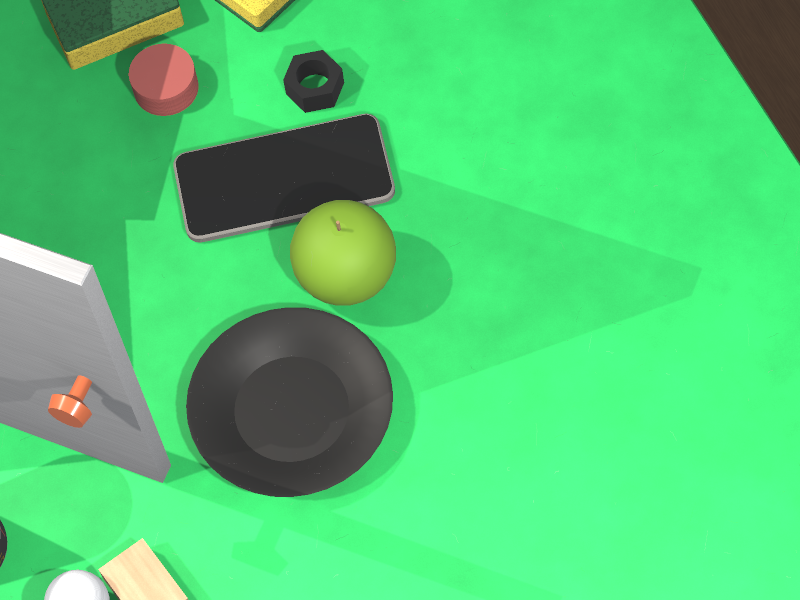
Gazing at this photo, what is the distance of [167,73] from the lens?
1637 mm

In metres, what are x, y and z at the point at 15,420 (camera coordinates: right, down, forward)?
(-0.264, 0.083, 1.520)

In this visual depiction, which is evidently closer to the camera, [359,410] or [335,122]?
[359,410]

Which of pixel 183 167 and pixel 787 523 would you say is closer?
pixel 787 523

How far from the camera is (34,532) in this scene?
1504 mm

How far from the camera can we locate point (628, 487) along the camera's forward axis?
1494 mm

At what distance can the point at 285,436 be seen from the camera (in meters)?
1.521

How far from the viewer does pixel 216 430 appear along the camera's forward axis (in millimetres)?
1518

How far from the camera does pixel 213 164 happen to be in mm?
1617

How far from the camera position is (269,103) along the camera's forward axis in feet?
5.404

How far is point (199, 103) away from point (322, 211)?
176 mm

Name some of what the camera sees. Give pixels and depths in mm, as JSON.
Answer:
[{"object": "cylinder", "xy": [163, 79], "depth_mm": 1635}, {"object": "plate", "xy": [289, 402], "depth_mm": 1532}]

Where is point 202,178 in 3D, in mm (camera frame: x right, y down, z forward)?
(-144, -89, 1612)

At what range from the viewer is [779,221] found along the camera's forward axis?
1.578m

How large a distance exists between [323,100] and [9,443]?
1.119ft

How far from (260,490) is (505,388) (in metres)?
0.185

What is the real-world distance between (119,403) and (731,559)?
0.417 m
